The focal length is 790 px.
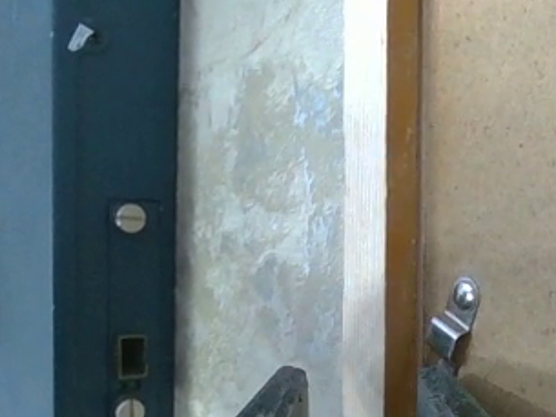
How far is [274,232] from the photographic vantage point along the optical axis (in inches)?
9.05

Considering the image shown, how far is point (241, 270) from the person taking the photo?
0.25 metres

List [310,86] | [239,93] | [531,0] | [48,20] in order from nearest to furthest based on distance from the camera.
[531,0]
[310,86]
[239,93]
[48,20]

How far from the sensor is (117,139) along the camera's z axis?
0.924 feet

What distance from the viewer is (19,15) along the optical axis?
1.042 feet

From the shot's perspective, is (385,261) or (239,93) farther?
(239,93)

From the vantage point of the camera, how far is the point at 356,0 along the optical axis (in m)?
0.16

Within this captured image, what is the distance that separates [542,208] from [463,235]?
18 mm

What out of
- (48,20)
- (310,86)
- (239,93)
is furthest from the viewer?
(48,20)

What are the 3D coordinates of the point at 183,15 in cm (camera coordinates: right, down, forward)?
(-3.1, -6.6, 28.9)

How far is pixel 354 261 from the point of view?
0.16m

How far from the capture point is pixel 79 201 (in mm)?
276

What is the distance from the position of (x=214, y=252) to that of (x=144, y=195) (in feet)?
0.12

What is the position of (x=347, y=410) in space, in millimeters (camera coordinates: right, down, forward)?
(15, 42, 161)

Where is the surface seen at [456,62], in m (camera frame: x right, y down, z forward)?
(0.033, -0.027, 0.146)

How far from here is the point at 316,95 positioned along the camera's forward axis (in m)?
0.21

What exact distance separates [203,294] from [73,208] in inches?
2.02

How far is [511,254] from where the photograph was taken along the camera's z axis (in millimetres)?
133

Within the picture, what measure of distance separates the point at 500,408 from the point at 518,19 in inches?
2.65

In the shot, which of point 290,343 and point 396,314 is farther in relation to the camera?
point 290,343

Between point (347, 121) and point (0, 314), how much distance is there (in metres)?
0.24
